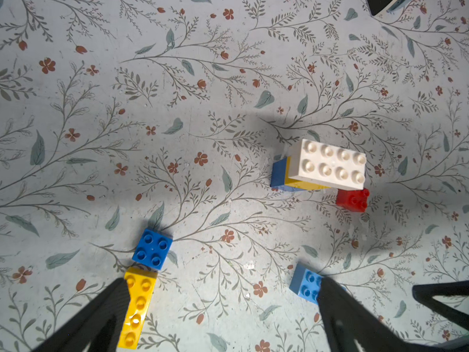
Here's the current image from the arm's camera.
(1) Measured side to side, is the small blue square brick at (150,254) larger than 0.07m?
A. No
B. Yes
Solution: A
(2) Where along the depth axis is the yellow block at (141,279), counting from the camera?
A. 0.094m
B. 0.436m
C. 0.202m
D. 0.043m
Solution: C
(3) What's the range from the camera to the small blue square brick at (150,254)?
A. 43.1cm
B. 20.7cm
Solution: B
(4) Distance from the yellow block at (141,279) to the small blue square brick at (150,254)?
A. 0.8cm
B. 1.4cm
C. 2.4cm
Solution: C
